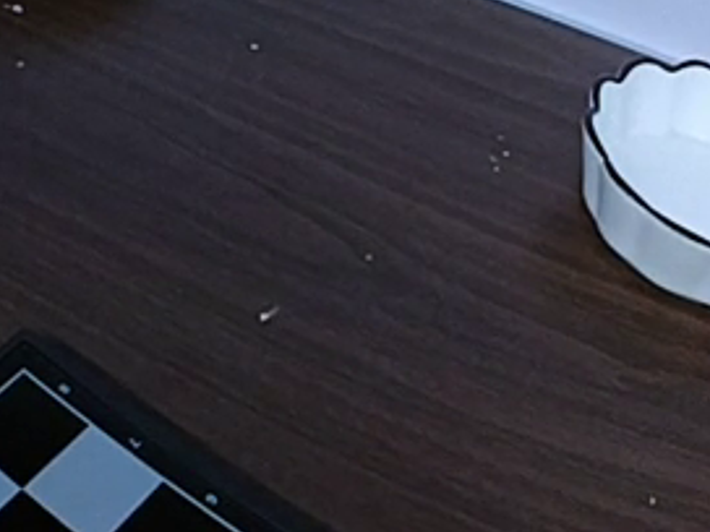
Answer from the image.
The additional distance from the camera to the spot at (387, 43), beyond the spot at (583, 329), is 12.2 cm.
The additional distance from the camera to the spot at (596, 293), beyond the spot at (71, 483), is 10.6 cm.
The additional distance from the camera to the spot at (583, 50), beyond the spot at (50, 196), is 13.6 cm.
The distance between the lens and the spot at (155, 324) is 32.7 cm.
